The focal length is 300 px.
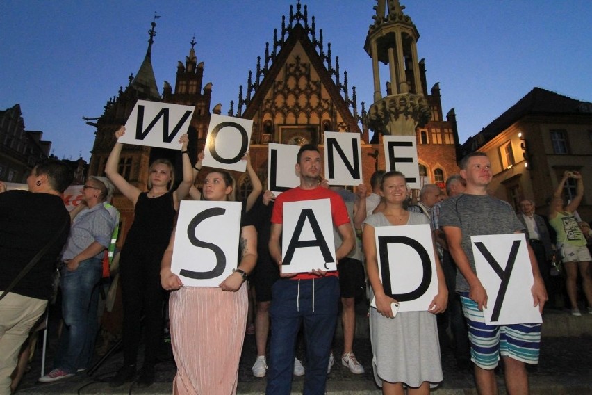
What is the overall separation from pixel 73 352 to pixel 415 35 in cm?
856

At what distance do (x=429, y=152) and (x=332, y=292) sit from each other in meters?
17.5

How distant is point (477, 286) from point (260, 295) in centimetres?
187

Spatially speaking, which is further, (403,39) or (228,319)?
(403,39)

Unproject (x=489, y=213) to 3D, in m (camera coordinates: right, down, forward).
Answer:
(1.47, 0.12, 2.29)

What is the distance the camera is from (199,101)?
753 inches

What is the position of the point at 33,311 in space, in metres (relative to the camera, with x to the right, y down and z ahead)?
(-1.83, 0.80, 2.11)

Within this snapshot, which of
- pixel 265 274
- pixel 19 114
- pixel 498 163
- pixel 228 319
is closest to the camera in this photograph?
pixel 228 319

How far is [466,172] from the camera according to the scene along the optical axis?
2441 millimetres

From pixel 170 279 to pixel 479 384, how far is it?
223 cm

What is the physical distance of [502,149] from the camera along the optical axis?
22.0 metres

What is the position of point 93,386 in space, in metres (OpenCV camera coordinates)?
(-1.63, 1.51, 2.43)

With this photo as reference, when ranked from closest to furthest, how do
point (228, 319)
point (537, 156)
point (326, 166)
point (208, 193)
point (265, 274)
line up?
point (228, 319), point (208, 193), point (265, 274), point (326, 166), point (537, 156)

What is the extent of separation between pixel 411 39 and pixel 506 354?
285 inches

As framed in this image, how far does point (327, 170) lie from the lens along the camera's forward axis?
3725 mm

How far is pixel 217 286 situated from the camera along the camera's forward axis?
6.73 ft

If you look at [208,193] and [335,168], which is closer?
[208,193]

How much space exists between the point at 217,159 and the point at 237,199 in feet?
3.12

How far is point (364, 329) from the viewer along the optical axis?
407 cm

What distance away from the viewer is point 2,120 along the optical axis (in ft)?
101

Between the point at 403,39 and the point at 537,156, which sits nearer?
the point at 403,39

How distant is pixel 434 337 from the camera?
79.5 inches

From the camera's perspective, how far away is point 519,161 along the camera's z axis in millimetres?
19953
